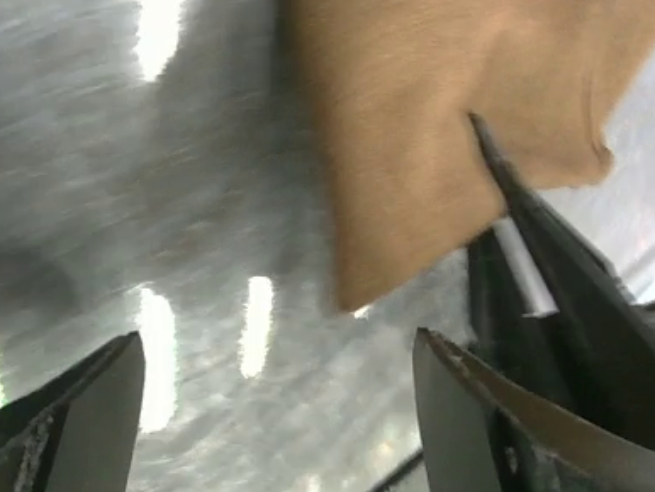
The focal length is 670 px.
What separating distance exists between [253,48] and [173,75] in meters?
0.022

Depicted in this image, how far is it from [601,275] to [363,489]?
224 millimetres

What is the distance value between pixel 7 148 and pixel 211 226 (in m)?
0.059

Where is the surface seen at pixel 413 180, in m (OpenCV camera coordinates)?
(0.022, -0.017, 0.175)

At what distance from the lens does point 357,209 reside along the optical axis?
0.168 m

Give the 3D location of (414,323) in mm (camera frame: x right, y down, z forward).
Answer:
(39, 35, 299)

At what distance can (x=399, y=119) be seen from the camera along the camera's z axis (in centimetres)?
16.6

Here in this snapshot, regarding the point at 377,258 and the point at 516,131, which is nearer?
the point at 377,258

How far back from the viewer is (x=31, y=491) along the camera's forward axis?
3.24 inches

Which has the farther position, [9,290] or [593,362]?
[593,362]

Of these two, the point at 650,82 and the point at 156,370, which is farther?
the point at 650,82

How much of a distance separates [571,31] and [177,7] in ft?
0.583

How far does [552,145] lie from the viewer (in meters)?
0.273

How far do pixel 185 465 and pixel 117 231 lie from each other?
101 millimetres

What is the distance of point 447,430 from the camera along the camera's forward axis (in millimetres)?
123

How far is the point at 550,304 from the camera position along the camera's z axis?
0.632 ft

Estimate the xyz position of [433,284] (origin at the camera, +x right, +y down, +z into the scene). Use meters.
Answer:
(0.046, 0.017, 0.293)

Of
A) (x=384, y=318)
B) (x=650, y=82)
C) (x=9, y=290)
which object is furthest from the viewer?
(x=650, y=82)

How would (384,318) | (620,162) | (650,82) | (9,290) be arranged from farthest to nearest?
(620,162) > (650,82) > (384,318) > (9,290)

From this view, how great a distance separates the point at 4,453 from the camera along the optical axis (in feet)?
0.258

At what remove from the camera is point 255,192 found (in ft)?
0.561

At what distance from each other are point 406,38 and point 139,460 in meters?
0.137

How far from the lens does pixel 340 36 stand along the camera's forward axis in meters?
0.151
